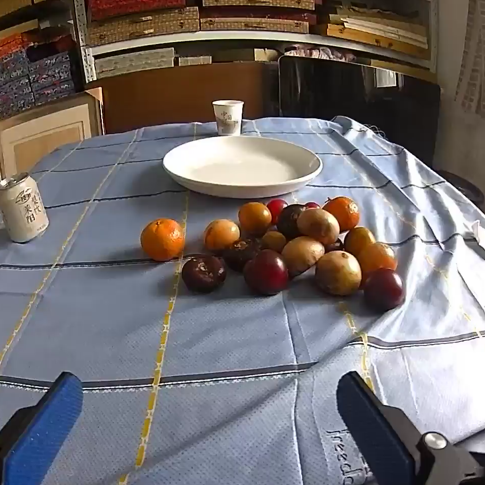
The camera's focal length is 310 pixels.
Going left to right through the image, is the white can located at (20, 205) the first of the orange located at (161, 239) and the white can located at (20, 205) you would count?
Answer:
Yes.
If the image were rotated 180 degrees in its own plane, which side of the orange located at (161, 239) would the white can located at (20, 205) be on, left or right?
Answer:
Right.
